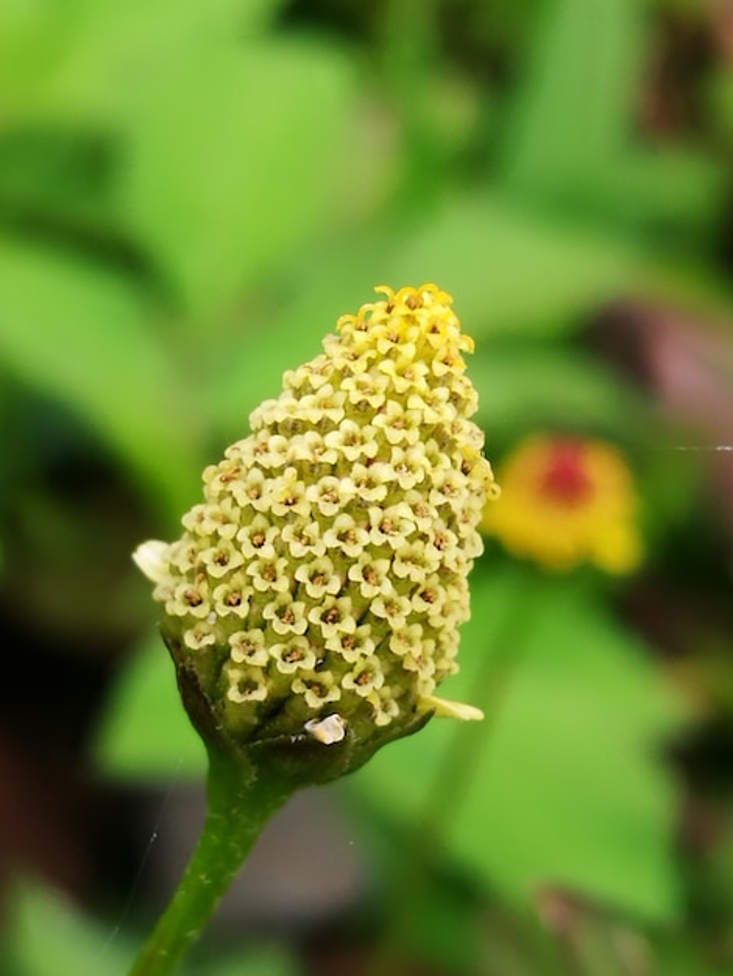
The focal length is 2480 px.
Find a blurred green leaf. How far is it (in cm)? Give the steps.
Pixel: (551, 753)
Edges: (504, 579), (594, 897)
Apparent size = sqrt((594 - 504)^2 + (897 - 579)^2) = 330 px
Actual size ≈ 1.6 cm
Depth = focal length * actual size / apparent size = 2480 * 1.6 / 330 = 12.0 cm
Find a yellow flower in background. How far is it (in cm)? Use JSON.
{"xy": [566, 505], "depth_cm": 11.6}
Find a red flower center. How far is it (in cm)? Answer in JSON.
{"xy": [566, 474], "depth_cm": 11.7}
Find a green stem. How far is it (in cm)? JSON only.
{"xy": [212, 858], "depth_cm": 8.1}
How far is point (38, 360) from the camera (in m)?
0.12
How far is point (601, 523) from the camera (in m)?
0.12
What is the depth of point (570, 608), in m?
0.13
